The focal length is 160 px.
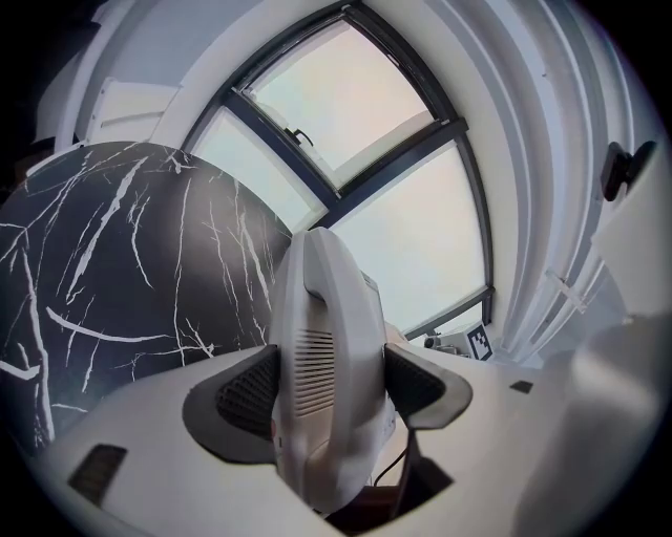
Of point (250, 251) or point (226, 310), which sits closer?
point (226, 310)

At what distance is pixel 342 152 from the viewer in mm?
749

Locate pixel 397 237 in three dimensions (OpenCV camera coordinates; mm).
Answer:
(440, -221, 1054)

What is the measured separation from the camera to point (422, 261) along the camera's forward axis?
118.2cm

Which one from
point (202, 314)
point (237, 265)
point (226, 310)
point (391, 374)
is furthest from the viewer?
point (237, 265)

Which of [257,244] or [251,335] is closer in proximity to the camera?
[251,335]

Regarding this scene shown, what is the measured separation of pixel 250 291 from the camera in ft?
1.006

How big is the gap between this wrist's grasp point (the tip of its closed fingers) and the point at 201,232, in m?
0.351

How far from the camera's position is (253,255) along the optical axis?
37.1cm

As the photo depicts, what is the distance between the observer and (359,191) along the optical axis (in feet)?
2.557

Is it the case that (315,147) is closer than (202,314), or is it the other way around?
(202,314)

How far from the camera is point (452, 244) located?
1.097 m

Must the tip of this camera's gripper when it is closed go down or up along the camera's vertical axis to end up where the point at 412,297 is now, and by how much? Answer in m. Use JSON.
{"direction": "down", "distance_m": 0.219}

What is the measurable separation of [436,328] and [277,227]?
212.8 centimetres

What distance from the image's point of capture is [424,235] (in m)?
1.050

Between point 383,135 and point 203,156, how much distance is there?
104.0cm

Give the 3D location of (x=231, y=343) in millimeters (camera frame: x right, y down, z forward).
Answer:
(-163, 119, 213)

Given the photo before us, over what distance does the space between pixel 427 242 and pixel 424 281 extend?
397 millimetres

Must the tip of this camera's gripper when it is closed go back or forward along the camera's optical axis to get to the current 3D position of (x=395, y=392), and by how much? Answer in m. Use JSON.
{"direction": "back", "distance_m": 0.023}

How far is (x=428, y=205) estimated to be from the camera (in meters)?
0.921

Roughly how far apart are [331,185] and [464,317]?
7.164 ft

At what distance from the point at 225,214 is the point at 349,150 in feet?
2.401

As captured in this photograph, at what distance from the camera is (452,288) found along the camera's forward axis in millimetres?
1387

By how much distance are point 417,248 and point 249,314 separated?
1170mm

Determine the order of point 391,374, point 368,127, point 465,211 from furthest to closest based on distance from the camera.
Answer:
point 465,211 → point 368,127 → point 391,374

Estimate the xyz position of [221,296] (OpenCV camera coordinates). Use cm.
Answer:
(-20.0, 4.8, 24.4)

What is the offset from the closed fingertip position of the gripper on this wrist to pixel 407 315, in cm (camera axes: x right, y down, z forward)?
(78.1, 44.4, 146.9)
